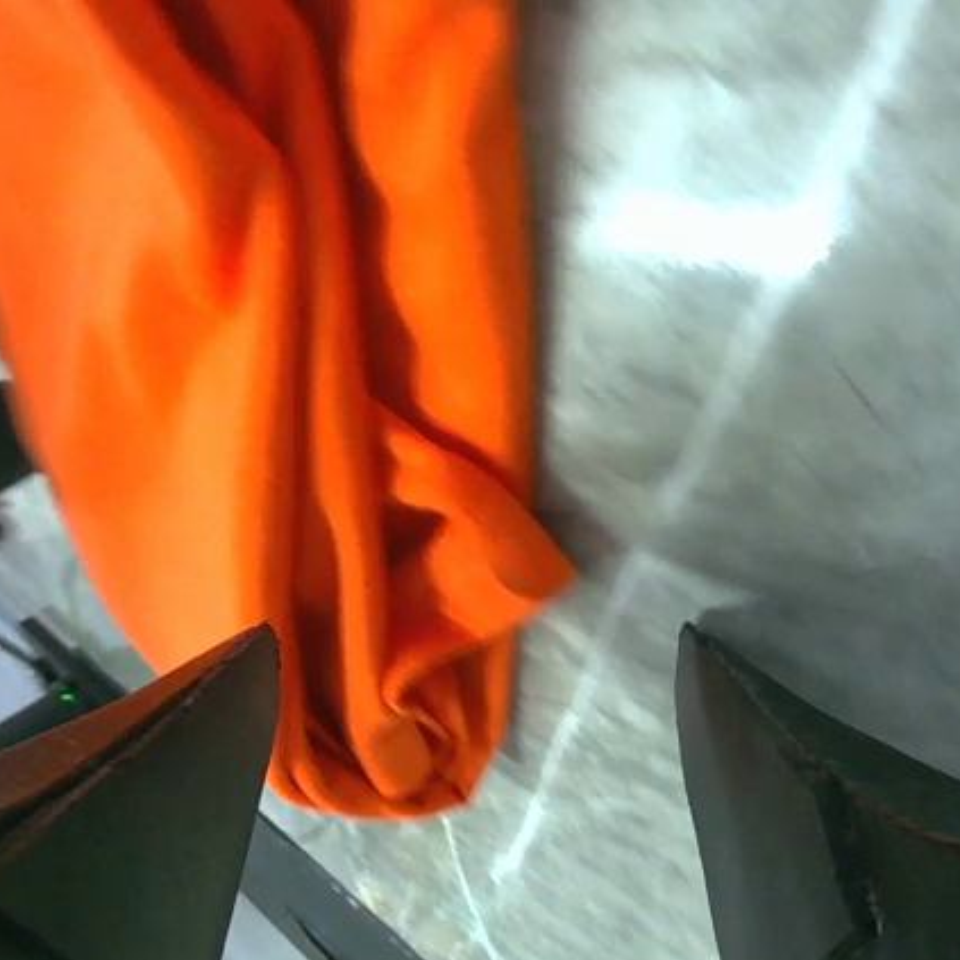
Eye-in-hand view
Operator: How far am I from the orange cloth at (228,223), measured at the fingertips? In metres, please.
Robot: The gap is 0.08 metres.
